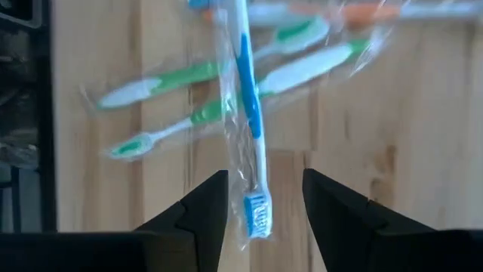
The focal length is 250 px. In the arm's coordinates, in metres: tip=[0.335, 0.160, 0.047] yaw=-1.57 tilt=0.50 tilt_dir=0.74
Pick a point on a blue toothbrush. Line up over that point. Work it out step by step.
Blue toothbrush: pixel (257, 199)
Where the gripper would land: (290, 165)
Gap right in the image: about -0.016 m
Gap up in the image: about -0.020 m
Image right, in the arm's axes = (cos(yaw), sin(yaw)) = (cos(-1.57), sin(-1.57)) = (0.001, -1.000)
Image up, in the arm's axes = (-sin(yaw), cos(yaw)) = (1.000, 0.001)
Move = gap right * image right + gap up * image up = -0.016 * (0.001, -1.000) + (-0.020) * (1.000, 0.001) = (-0.020, 0.016) m
Goal = tip + move = (0.335, 0.160) + (-0.020, 0.016) = (0.315, 0.176) m
Length of the move = sqrt((-0.020)^2 + 0.016^2) = 0.026 m
Lined up already (within 0.02 m)? 0.026 >= 0.02, so no
